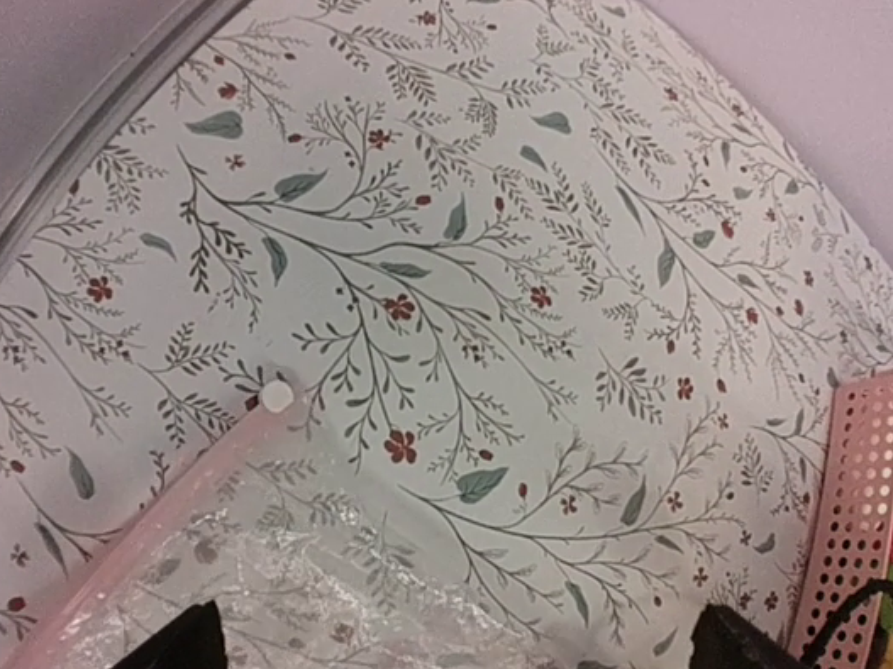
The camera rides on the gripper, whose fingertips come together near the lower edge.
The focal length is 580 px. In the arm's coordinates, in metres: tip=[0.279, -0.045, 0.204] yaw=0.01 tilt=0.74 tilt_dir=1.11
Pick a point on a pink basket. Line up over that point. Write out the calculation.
Pink basket: at (856, 515)
Going straight down, the gripper lands at: (308, 526)
Offset right in the image ~ 0.413 m
Offset up in the image ~ -0.025 m
Image right, in the arm's axes = (cos(yaw), sin(yaw)) = (cos(0.01), sin(0.01)) = (1.000, 0.010)
Image up, in the arm's axes = (-sin(yaw), cos(yaw)) = (-0.010, 1.000)
Move = offset right * image right + offset up * image up = 0.413 * (1.000, 0.010) + (-0.025) * (-0.010, 1.000) = (0.413, -0.021) m
New position = tip + move = (0.279, -0.045) + (0.413, -0.021) = (0.692, -0.066) m
Distance to move = sqrt(0.413**2 + (-0.021)**2) = 0.414 m
Already lined up (within 0.02 m)? 0.414 >= 0.02, so no
